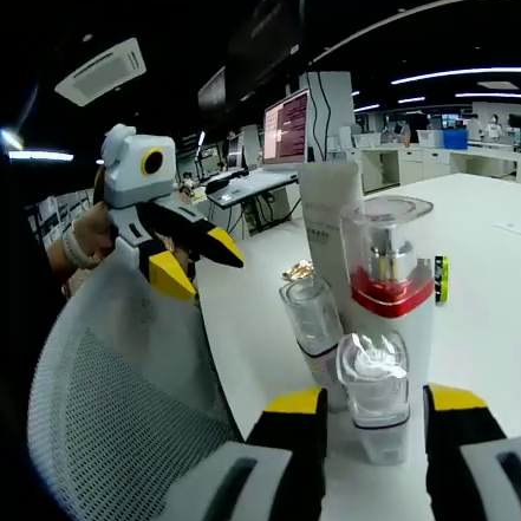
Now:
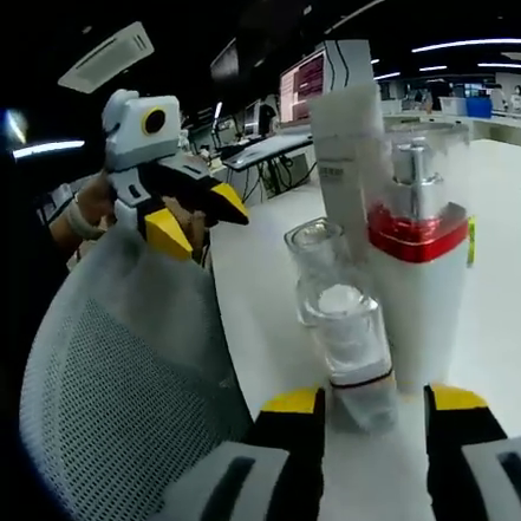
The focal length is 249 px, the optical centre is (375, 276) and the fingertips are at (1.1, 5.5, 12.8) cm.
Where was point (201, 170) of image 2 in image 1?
[195, 212]
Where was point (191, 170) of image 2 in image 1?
[187, 212]
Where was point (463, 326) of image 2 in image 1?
[439, 357]
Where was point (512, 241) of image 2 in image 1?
[484, 276]
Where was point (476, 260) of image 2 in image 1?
[449, 298]
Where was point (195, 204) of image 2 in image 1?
[190, 245]
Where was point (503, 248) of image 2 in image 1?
[476, 283]
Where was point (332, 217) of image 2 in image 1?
[319, 272]
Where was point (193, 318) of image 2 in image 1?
[183, 349]
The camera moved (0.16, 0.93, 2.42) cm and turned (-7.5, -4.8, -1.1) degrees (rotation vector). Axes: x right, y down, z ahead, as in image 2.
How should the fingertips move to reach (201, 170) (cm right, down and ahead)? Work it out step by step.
Same point in image 1: (195, 212)
Lens distortion: too large to triangulate
Depth by eye: about 17.9 cm
Right of the camera: about -16.6 cm
Down from the camera: about -10.2 cm
From the fingertips = (right, down, depth) - fingertips = (-16.6, -10.2, 17.9) - (1.1, 5.5, 12.8) = (-17.7, -15.7, 5.1) cm
If I closed now, would that point be between the fingertips? no
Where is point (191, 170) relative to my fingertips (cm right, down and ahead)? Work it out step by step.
Same point in image 1: (187, 212)
Lens distortion: too large to triangulate
Depth by eye: about 17.2 cm
Right of the camera: about -17.4 cm
Down from the camera: about -10.1 cm
From the fingertips = (right, down, depth) - fingertips = (-17.4, -10.1, 17.2) - (1.1, 5.5, 12.8) = (-18.5, -15.6, 4.4) cm
If I closed now, would that point be between the fingertips? no
